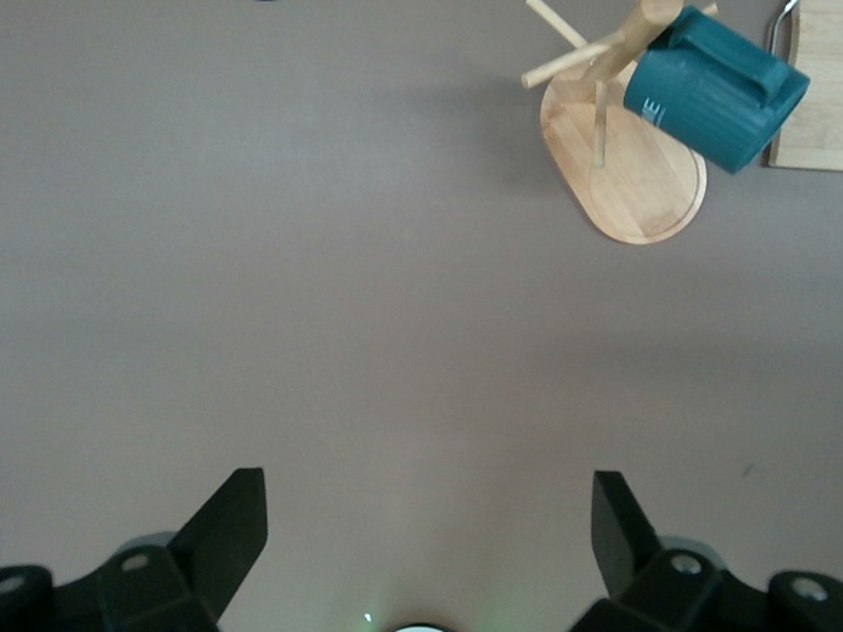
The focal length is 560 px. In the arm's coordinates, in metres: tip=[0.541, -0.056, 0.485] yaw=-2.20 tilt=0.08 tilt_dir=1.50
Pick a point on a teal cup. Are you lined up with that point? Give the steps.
Teal cup: pixel (706, 86)
Going straight down, the gripper lands at: (482, 293)
Gap right in the picture ~ 0.159 m
Gap up in the picture ~ 0.168 m
Picture right, in the arm's axes = (cos(yaw), sin(yaw)) = (cos(-2.20), sin(-2.20)) = (-0.589, -0.808)
Picture up, in the arm's axes = (-sin(yaw), cos(yaw)) = (0.808, -0.589)
Move = gap right * picture right + gap up * picture up = 0.159 * (-0.589, -0.808) + 0.168 * (0.808, -0.589) = (0.042, -0.227) m
Goal = tip + move = (0.541, -0.056) + (0.042, -0.227) = (0.583, -0.283) m
Distance to move = sqrt(0.042**2 + (-0.227)**2) = 0.231 m
Lined up (within 0.02 m)? 0.231 >= 0.02, so no
